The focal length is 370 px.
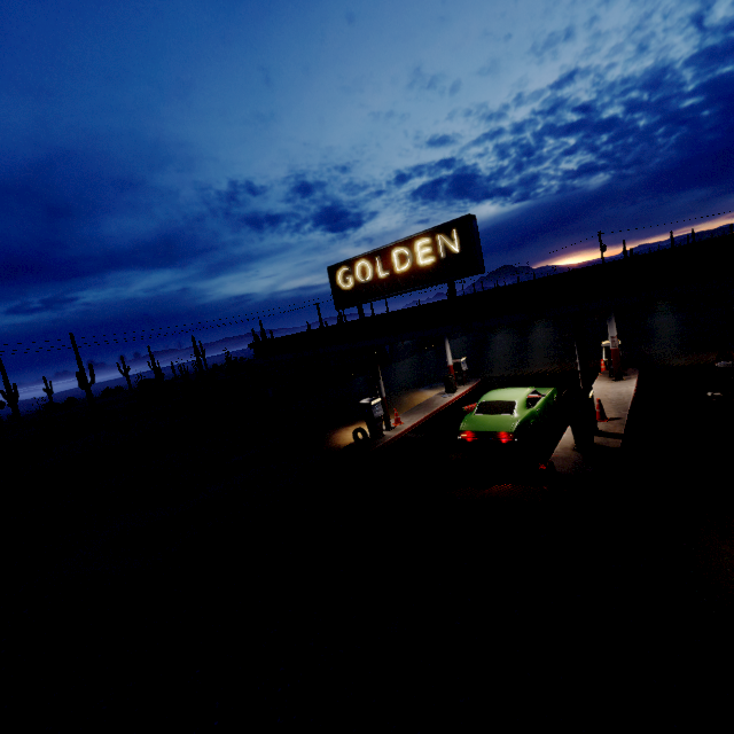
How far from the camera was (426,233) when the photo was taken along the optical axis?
34.3 feet

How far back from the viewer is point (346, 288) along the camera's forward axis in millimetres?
12703

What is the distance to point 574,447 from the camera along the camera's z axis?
389 inches

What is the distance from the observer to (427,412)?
1659 centimetres

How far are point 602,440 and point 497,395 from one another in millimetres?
3176

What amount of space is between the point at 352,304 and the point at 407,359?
2295 centimetres

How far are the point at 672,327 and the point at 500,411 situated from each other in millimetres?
22332

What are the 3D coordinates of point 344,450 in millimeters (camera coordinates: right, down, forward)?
(-839, 3121, 13773)

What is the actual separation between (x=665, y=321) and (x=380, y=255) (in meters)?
27.6

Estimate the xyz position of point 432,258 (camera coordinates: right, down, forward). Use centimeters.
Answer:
(189, -310, 1051)

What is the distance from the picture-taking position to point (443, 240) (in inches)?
402

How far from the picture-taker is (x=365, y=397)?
22.6m

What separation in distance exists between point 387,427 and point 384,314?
689cm

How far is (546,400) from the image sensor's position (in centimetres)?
1238

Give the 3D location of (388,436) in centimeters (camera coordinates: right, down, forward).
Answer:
(83, 271, 1432)

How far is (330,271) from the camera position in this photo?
13.0 m

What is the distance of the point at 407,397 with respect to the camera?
68.8 feet
